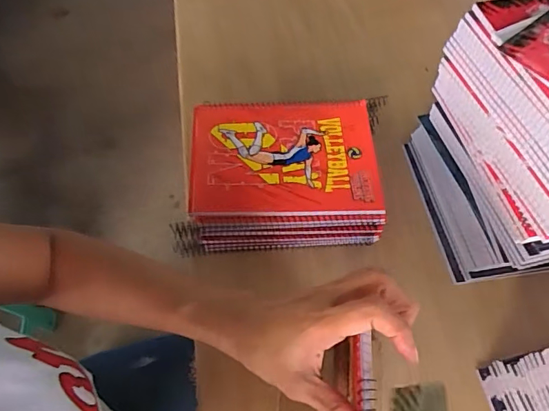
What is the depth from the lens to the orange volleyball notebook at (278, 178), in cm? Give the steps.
Edges: (189, 161), (376, 156)
Actual size across the line of sight ≈ 20.2 cm
Size in the image = √((376 − 189)² + (161 − 156)²) = 187 px
Focal length ≈ 460 px
Distance = focal length × actual size ÷ size in the image = 460 × 20.2 ÷ 187 = 49.7 cm
